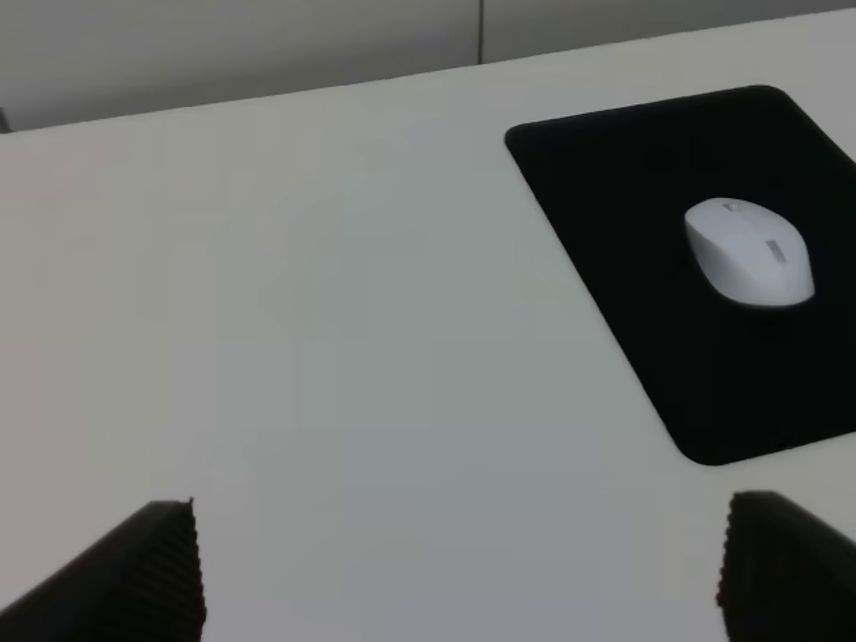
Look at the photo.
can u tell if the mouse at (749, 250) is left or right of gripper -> right
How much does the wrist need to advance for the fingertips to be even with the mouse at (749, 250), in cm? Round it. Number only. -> 37
